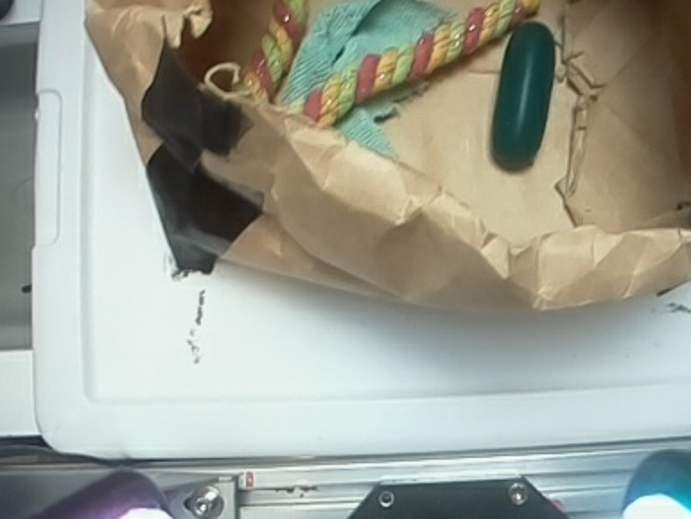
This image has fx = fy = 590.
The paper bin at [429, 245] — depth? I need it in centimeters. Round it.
It's roughly 18 cm from the lens.

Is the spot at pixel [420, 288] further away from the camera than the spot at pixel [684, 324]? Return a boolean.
false

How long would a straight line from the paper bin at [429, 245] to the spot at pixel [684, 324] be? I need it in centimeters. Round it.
They're about 17 cm apart.

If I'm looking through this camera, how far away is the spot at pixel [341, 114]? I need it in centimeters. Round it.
I'd say 28 cm.

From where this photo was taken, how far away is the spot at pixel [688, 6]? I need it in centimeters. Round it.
Somewhere near 27 cm.

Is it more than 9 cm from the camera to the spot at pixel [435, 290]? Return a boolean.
true

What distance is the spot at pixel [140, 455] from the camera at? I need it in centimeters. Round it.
That's 29 cm.

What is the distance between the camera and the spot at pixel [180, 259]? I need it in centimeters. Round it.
About 29 cm from the camera.

